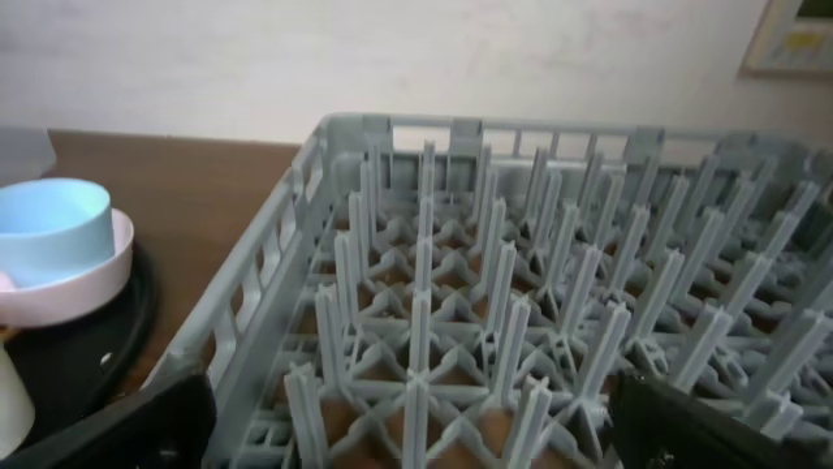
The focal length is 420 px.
Taken left-right from the claw, the black tray seen at 56,352 is located 26.0 cm left.
The forward offset of the black tray seen at 56,352 from the gripper's fingertips along the gripper's axis is 16.7 cm.
